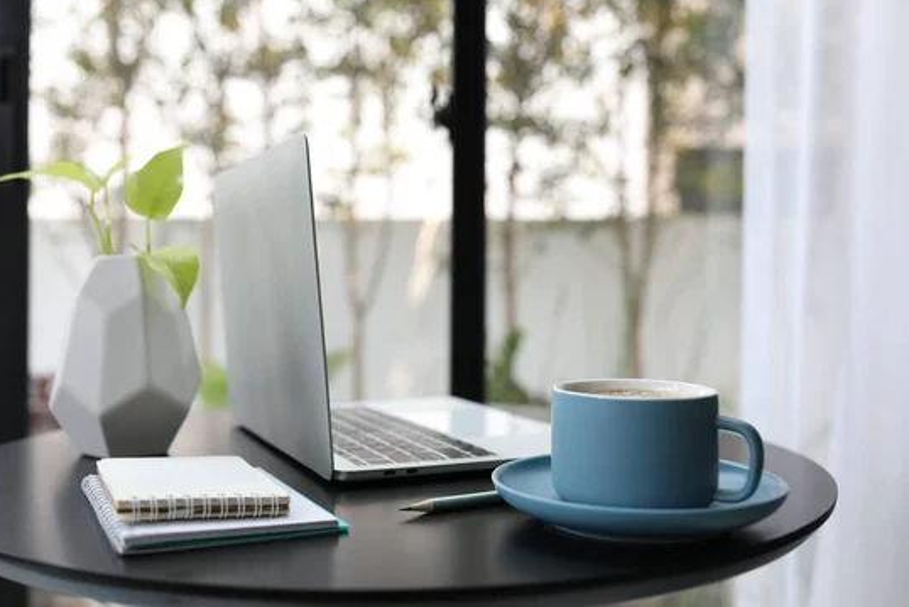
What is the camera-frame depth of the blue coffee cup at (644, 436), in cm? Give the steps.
Opposite edges: (550, 442), (763, 442)
Real span parallel to the image plane ≈ 13.8 cm
Apparent span = 763 − 550 = 213 px
Focal length ≈ 970 px
Depth = focal length × real span / apparent span = 970 × 13.8 / 213 = 62.8 cm
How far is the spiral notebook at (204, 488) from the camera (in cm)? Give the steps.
Opposite edges: (108, 496), (289, 492)
Real span parallel to the image plane ≈ 12.5 cm
Apparent span = √((289 − 108)² + (496 − 492)²) = 181 px
Depth = focal length × real span / apparent span = 970 × 12.5 / 181 = 67.0 cm
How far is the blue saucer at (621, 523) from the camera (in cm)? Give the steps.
Opposite edges: (493, 484), (788, 494)
Real span parallel to the image plane ≈ 18.9 cm
Apparent span = √((788 − 493)² + (494 − 484)²) = 295 px
Depth = focal length × real span / apparent span = 970 × 18.9 / 295 = 62.1 cm
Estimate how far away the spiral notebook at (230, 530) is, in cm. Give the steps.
Opposite edges: (97, 520), (347, 523)
Real span parallel to the image plane ≈ 16.4 cm
Apparent span = √((347 − 97)² + (523 − 520)²) = 250 px
Depth = focal length × real span / apparent span = 970 × 16.4 / 250 = 63.6 cm
